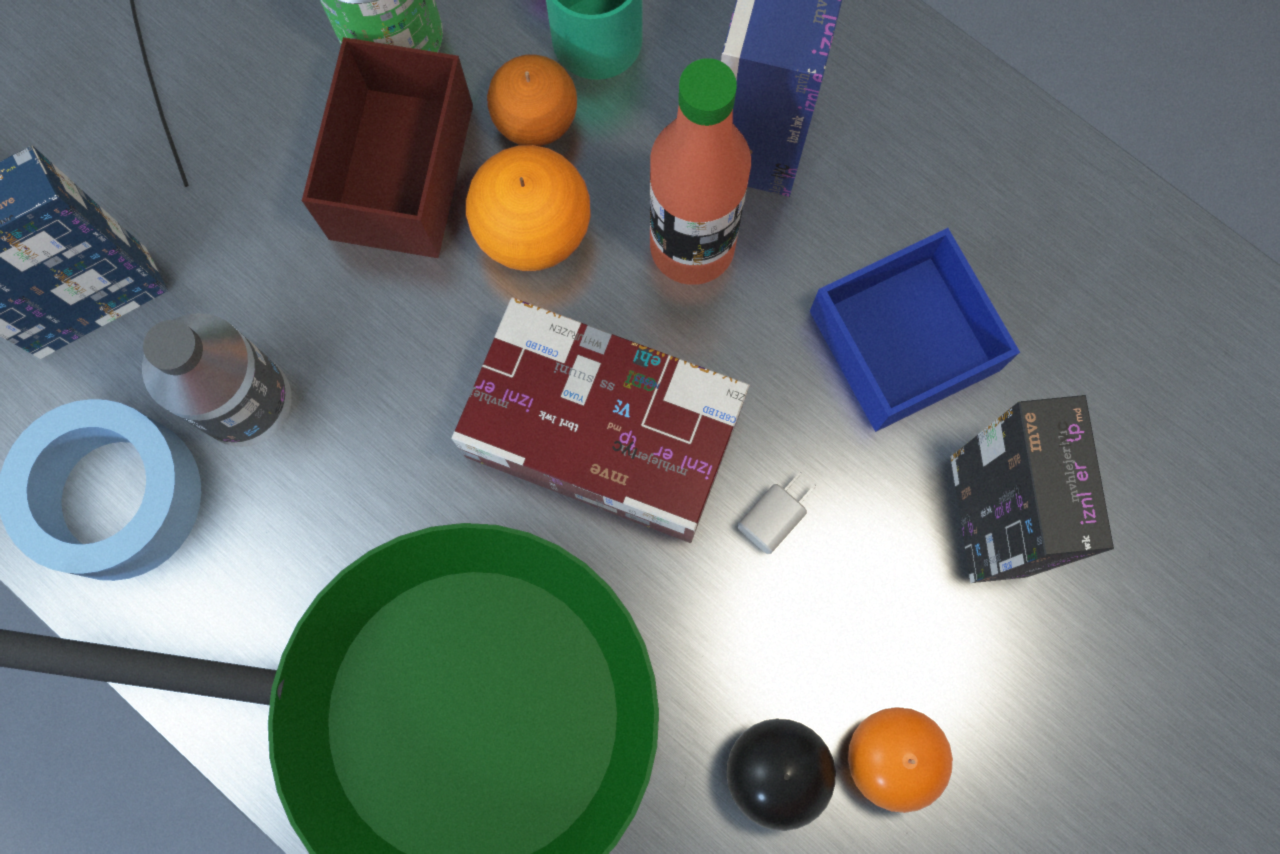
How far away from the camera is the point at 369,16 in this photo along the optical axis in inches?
31.95

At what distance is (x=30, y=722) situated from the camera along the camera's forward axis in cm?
172.7

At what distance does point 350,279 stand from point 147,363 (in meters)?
0.167

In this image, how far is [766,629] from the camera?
813mm

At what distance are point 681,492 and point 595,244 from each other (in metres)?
0.206

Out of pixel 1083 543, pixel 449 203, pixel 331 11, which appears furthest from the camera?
pixel 449 203

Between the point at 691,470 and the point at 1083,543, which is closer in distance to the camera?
the point at 1083,543

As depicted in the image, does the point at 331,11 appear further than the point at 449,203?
No

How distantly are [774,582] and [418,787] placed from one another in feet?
0.868

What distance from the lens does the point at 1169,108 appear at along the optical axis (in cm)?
191.5

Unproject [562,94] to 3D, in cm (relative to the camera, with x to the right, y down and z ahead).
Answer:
(-5.3, -22.6, 84.3)

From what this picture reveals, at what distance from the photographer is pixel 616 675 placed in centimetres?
79.7

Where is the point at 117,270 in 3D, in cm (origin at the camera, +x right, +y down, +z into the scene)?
(-34.0, -10.2, 80.6)

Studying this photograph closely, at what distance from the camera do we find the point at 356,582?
787 millimetres

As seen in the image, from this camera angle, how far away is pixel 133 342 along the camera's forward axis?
858 mm

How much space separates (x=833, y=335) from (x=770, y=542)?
14.6 cm

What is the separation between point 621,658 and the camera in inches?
31.04
